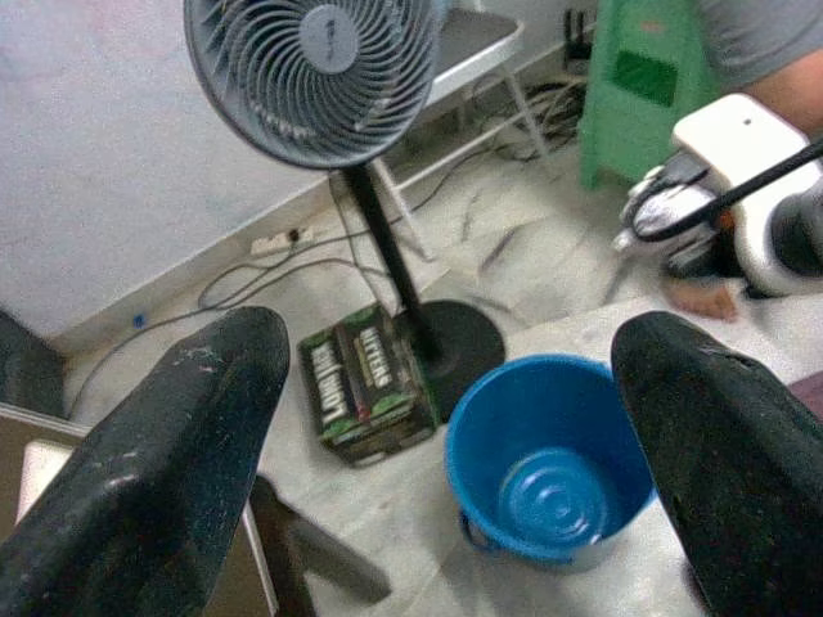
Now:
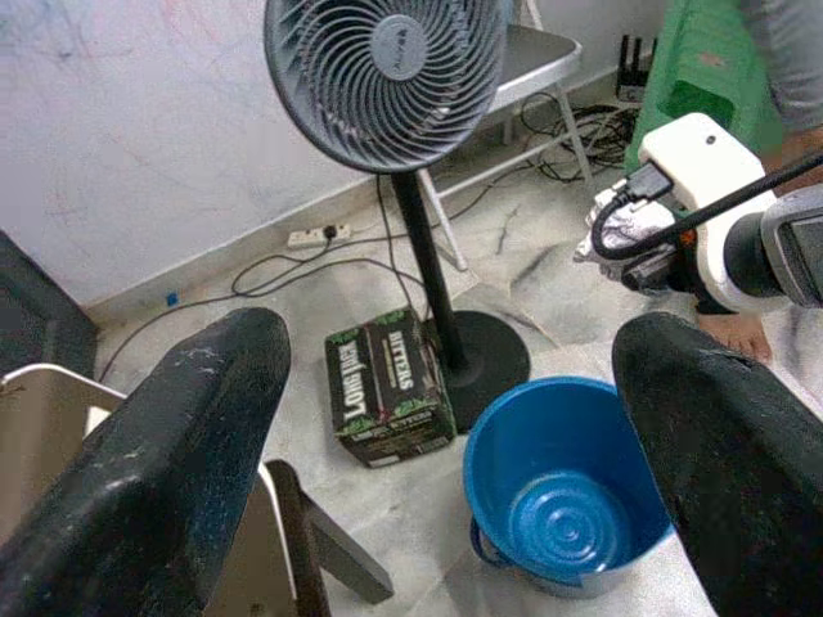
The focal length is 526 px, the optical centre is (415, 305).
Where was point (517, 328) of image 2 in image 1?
[489, 312]
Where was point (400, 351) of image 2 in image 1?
[373, 348]
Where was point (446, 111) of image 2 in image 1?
[388, 100]
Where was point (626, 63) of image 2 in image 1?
[572, 38]
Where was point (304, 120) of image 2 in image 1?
[241, 122]
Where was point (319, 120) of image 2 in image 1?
[255, 121]
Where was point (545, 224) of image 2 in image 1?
[508, 205]
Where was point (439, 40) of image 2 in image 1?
[371, 27]
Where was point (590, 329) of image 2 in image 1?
[561, 306]
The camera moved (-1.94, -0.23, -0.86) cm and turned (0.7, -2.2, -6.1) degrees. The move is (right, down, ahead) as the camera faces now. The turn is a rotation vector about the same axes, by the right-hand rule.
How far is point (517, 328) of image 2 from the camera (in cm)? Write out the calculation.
In image 1: (489, 312)
Lens distortion: small
Corrected for the turn = (489, 312) rotated by (-0.7, 2.2, 6.1) degrees = (508, 327)
Parallax in x = 508 − 517 = -9 px, too small to triangulate
Depth by eye ≈ 110.2 cm
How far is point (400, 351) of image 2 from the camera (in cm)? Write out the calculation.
In image 1: (373, 348)
Lens distortion: small
Corrected for the turn = (373, 348) rotated by (-0.7, 2.2, 6.1) degrees = (389, 351)
Parallax in x = 389 − 400 = -11 px
Pixels from centre = 389 − 415 = -26 px
Depth = (focal length × move right − pixels from centre × move ahead) / parallax = (526 × (-1.94) − (-26) × (-0.86)) / (-11) = (-1020.44 − 22.36) / (-11) = -1042.8 / (-11) = 94.8 cm
